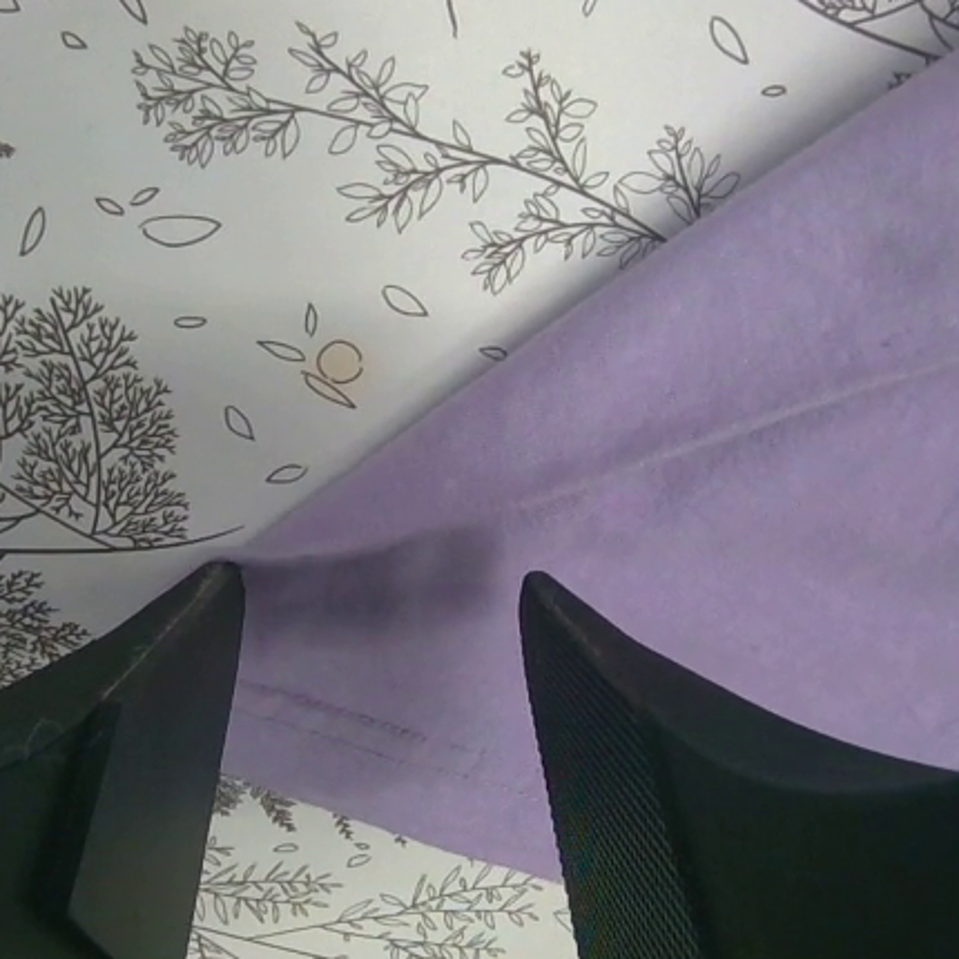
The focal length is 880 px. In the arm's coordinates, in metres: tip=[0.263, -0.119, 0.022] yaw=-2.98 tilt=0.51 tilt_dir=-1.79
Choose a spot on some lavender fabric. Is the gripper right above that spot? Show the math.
Lavender fabric: at (808, 451)
Going straight down, the gripper lands at: (364, 564)
Gap right in the picture ≈ 0.085 m
Gap up in the picture ≈ 0.017 m
Picture right, in the arm's axes = (cos(yaw), sin(yaw)) = (cos(-2.98), sin(-2.98)) = (-0.987, -0.161)
Picture up, in the arm's axes = (-sin(yaw), cos(yaw)) = (0.161, -0.987)
Move = gap right * picture right + gap up * picture up = 0.085 * (-0.987, -0.161) + 0.017 * (0.161, -0.987) = (-0.081, -0.030) m
New position = tip + move = (0.263, -0.119) + (-0.081, -0.030) = (0.182, -0.149) m
Length of the move = sqrt((-0.081)^2 + (-0.030)^2) = 0.086 m
Lined up (within 0.02 m)? 0.086 >= 0.02, so no
